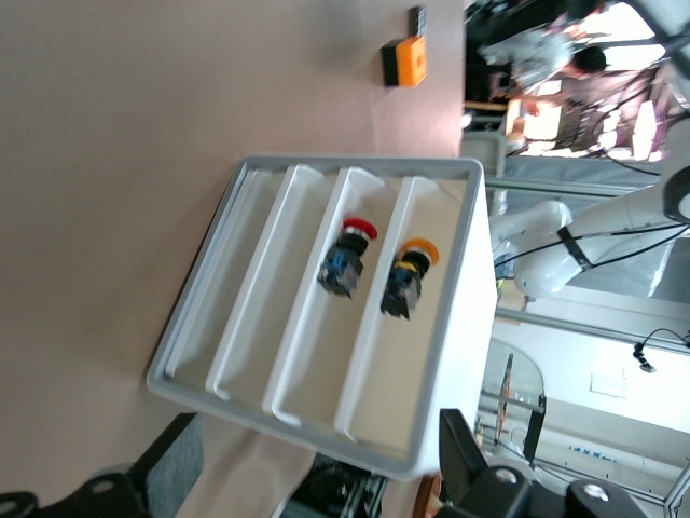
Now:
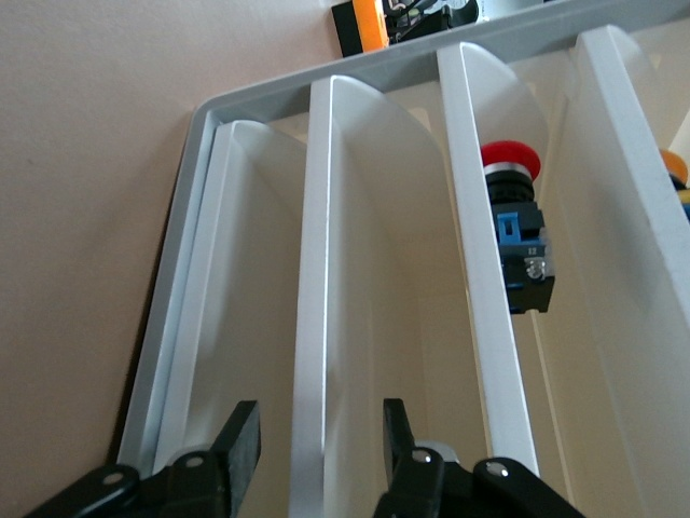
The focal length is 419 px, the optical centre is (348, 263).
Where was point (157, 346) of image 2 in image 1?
[198, 269]
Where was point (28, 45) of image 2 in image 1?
[173, 152]
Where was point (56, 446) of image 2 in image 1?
[157, 294]
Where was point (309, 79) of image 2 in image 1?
[291, 161]
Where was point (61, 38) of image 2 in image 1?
[184, 144]
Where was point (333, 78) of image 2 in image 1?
[297, 167]
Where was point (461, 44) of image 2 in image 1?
[353, 168]
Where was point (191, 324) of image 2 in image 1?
[213, 263]
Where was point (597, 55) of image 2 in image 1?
[404, 191]
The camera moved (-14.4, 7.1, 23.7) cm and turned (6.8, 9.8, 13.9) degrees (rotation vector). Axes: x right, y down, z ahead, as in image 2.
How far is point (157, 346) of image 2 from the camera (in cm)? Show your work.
In image 1: (198, 269)
Lens distortion: small
With the camera's turn undone = (198, 269) rotated by (-6.8, -9.8, -13.9) degrees = (122, 370)
Parallax in x = 122 - 157 = -35 px
Pixels from centre = 122 - 348 = -226 px
Depth = (focal length * move right - pixels from centre * move ahead) / parallax = (419 * (-14.4) - (-226) * 23.7) / (-35) = (-6033.6 - (-5356.2)) / (-35) = -677.4 / (-35) = 19.4 cm
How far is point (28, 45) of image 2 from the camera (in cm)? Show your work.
In image 1: (173, 152)
Lens distortion: small
With the camera's turn undone = (173, 152) rotated by (-6.8, -9.8, -13.9) degrees = (68, 253)
Parallax in y = 253 - 45 = 208 px
Pixels from centre = 253 - 263 = -10 px
Depth = (focal length * move down - pixels from centre * move ahead) / parallax = (419 * 7.1 - (-10) * 23.7) / 208 = (2974.9 - (-237)) / 208 = 3211.9 / 208 = 15.4 cm
